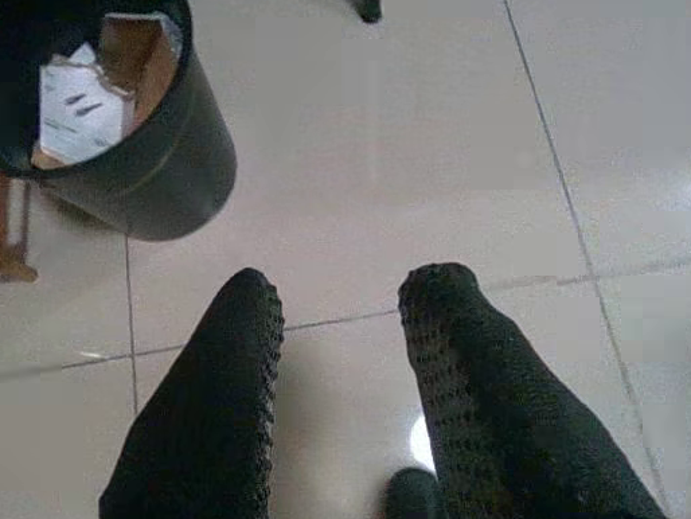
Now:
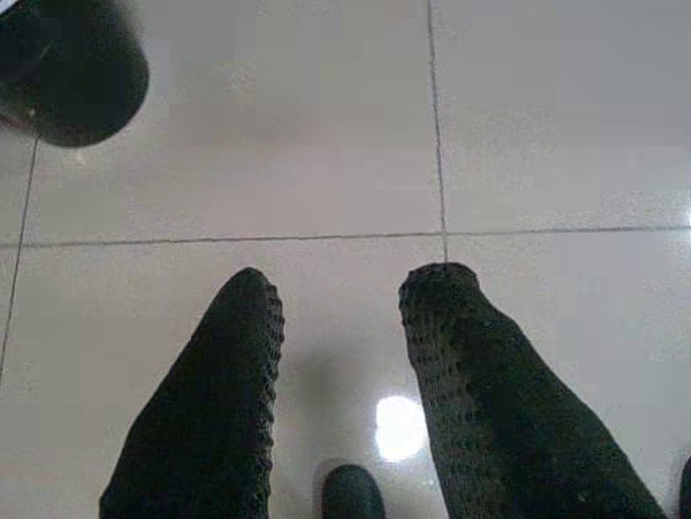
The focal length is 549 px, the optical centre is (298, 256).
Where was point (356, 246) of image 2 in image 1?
[504, 301]
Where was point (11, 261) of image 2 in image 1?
[129, 373]
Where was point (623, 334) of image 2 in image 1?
out of view
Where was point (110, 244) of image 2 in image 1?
hidden
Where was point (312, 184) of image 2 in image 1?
[442, 242]
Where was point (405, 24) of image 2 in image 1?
[498, 59]
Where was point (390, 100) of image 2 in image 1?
[502, 140]
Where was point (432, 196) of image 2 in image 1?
[570, 236]
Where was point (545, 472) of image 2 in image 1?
on the gripper
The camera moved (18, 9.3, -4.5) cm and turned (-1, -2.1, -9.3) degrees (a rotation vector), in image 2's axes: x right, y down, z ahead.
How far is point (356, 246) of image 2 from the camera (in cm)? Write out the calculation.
Same point in image 1: (504, 301)
Lens distortion: small
Corrected for the turn = (504, 301) rotated by (1, 2.1, 9.3) degrees = (517, 327)
Shift in x = 517 − 356 = 161 px
Pixels from centre = 517 − 298 = 219 px
Depth = (focal length × move right − pixels from centre × move ahead) / shift = (549 × 18 − 219 × (-4.5)) / 161 = (9882 − (-985.5)) / 161 = 10867.5 / 161 = 67.5 cm
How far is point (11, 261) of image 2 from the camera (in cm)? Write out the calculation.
Same point in image 1: (129, 373)
Lens distortion: small
Corrected for the turn = (129, 373) rotated by (1, 2.1, 9.3) degrees = (136, 335)
Shift in x = 136 − 11 = 125 px
Pixels from centre = 136 − 298 = -162 px
Depth = (focal length × move right − pixels from centre × move ahead) / shift = (549 × 18 − (-162) × (-4.5)) / 125 = (9882 − 729) / 125 = 9153 / 125 = 73.2 cm
